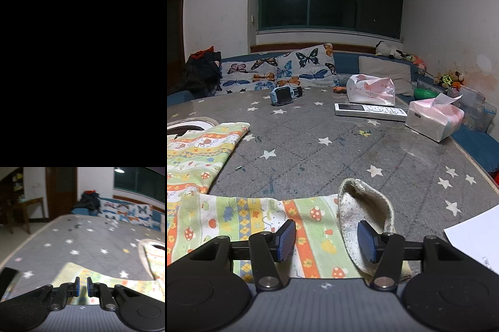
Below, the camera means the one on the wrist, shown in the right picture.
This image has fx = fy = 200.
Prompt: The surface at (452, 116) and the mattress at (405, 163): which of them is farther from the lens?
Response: the surface at (452, 116)

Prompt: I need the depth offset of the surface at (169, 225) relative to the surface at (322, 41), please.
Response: -2042 millimeters

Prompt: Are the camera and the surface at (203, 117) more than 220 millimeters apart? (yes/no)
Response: yes

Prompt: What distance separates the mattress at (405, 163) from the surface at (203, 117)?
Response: 442 millimeters

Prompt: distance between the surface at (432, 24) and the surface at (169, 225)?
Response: 2760 millimeters

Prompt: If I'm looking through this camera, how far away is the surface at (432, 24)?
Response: 1701 millimeters

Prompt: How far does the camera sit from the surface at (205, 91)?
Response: 1435 millimeters

